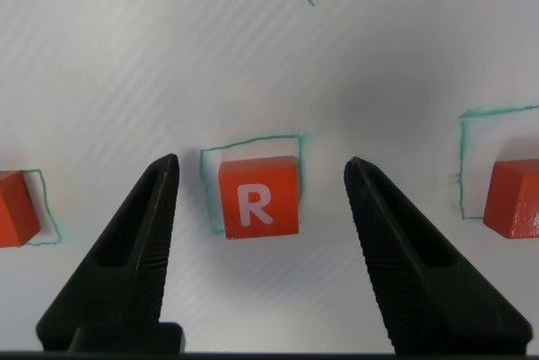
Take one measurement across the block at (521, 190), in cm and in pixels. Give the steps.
Physical size ≈ 3.1 cm
Edges: (521, 160), (521, 238)
Size in the image = 238 - 160 = 78 px
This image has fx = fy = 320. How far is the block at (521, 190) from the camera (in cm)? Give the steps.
Distance = focal length * physical size / size in the image = 320 * 3.1 / 78 = 12.7 cm
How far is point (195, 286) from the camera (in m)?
0.157
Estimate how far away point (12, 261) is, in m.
0.153
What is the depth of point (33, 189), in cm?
14.1
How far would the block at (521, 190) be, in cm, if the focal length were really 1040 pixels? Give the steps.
Distance = focal length * physical size / size in the image = 1040 * 3.1 / 78 = 41.3 cm
